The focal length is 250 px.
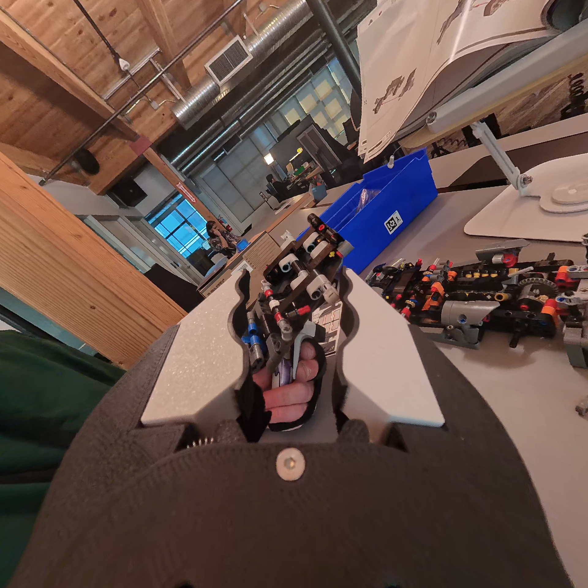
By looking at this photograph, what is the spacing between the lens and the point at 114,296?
0.617 m

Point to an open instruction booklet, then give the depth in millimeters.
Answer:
[445, 57], 236 millimeters

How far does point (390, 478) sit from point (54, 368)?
0.388 meters

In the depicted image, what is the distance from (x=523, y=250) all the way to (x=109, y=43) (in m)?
4.763

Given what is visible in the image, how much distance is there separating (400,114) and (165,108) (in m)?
5.613

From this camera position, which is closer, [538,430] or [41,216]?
[538,430]

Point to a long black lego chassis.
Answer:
(477, 295)

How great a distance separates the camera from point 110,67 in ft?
10.812

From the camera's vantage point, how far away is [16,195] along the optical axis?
0.549m

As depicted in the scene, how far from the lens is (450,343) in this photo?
0.268 metres

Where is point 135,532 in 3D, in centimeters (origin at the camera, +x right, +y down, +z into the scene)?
(-2.6, 3.9, 4.1)

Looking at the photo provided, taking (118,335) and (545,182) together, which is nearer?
(545,182)

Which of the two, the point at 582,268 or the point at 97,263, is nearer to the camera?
the point at 582,268

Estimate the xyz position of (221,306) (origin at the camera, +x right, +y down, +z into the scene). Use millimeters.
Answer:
(-29, 5, 100)

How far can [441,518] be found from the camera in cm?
4.3

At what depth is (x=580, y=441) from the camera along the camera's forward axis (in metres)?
0.161

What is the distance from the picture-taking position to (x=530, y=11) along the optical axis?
19.9 centimetres

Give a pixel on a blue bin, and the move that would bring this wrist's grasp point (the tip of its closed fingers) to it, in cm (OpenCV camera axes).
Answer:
(391, 203), offset (19.4, -16.5, 34.0)

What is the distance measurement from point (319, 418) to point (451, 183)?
55.6 centimetres

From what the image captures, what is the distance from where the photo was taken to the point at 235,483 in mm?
47
